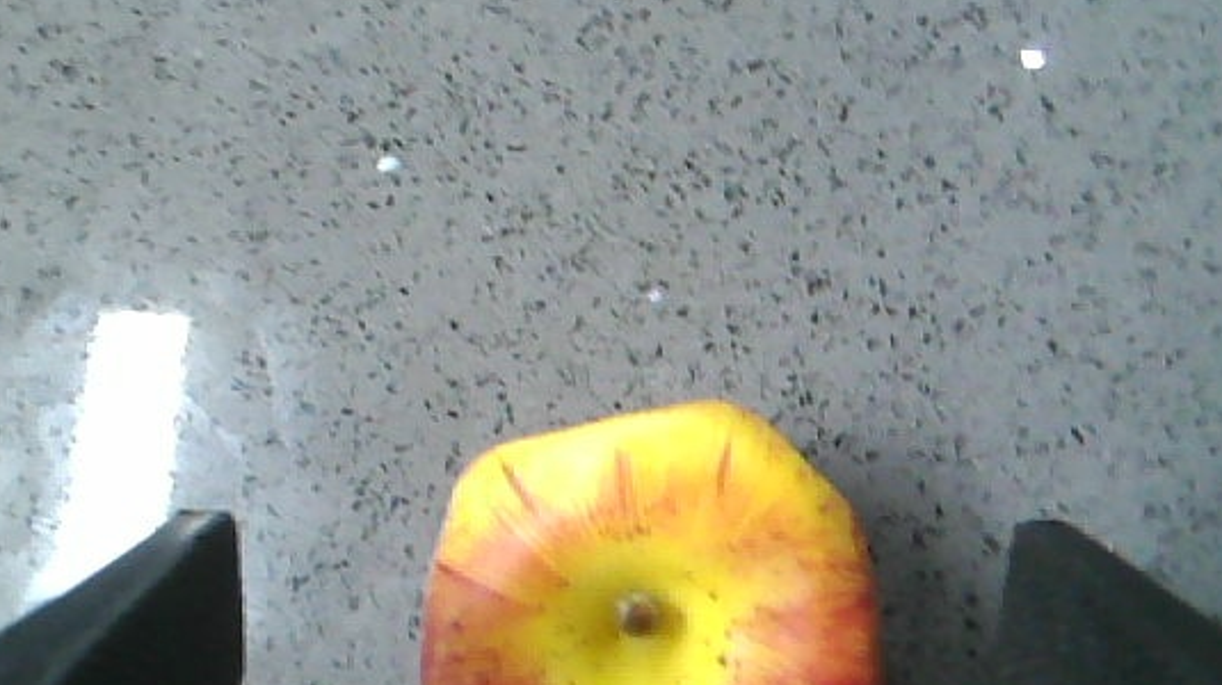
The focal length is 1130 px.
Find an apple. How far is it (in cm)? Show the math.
Pixel: (654, 651)
Edges: (420, 670), (878, 637)
Span in pixels = sqrt((878 - 420)^2 + (670 - 637)^2) = 459 px
True span: about 5.9 cm
Depth = focal length * true span / span in pixels = 1130 * 5.9 / 459 = 14.5 cm
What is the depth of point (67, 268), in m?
0.235
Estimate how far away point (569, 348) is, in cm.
22.3
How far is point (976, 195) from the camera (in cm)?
22.7
